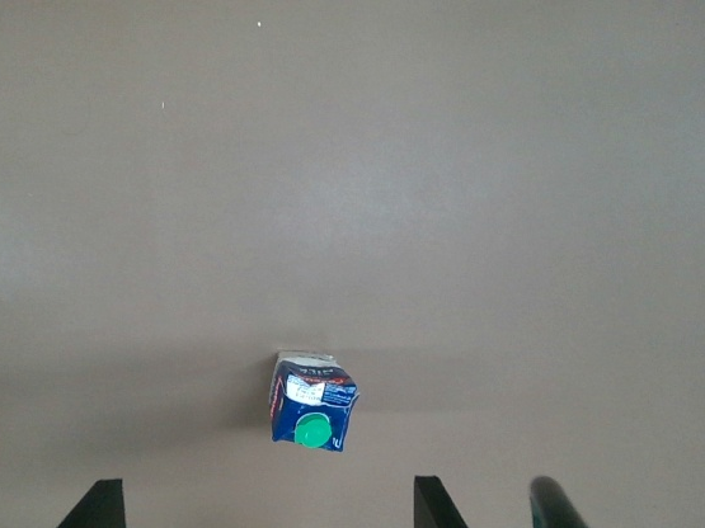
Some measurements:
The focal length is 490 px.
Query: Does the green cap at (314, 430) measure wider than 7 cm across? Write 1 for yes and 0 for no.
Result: 0
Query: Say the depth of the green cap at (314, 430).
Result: 0.446 m, roughly.
